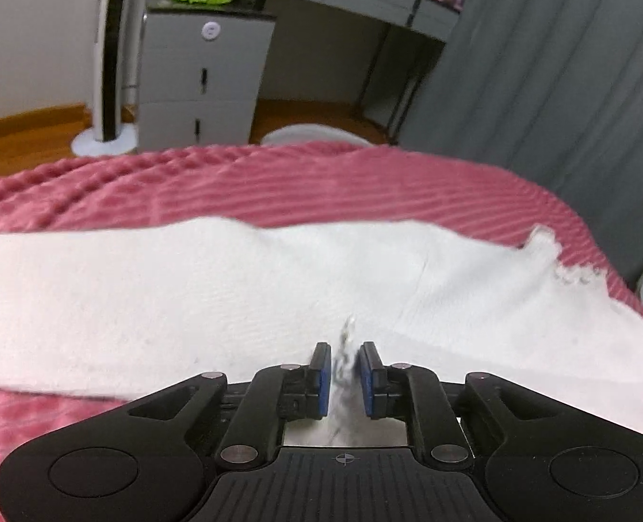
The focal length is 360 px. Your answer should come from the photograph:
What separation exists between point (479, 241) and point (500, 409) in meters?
0.22

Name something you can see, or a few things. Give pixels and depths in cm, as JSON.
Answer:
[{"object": "drawer cabinet", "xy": [200, 73], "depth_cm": 92.6}, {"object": "frilled cuff", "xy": [344, 355], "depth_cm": 16.9}, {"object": "white ribbed sweater", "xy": [152, 293], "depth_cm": 16.7}, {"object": "tower fan", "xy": [104, 45], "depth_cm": 82.0}, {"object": "pink bedspread", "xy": [295, 188], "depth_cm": 27.0}]

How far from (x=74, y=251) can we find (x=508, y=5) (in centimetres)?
144.8

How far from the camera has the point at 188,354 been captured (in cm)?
15.0

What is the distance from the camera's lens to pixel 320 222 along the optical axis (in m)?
0.25

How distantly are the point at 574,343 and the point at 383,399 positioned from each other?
229mm

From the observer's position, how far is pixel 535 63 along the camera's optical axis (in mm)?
911

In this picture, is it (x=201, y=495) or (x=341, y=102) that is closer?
(x=201, y=495)

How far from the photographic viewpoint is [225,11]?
31.78 inches

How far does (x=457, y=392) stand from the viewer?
9.0 cm

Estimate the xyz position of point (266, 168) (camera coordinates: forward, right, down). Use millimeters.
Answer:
(280, -45, -75)

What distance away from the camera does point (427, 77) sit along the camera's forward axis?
131.8cm

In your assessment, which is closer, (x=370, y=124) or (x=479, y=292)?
(x=479, y=292)

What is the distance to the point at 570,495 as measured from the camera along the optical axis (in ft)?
0.13

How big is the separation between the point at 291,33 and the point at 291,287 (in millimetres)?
1451

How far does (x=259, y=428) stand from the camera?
0.07 m

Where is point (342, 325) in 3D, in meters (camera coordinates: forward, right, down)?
(0.187, 0.011, 0.034)

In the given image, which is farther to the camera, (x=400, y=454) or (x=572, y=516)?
(x=400, y=454)
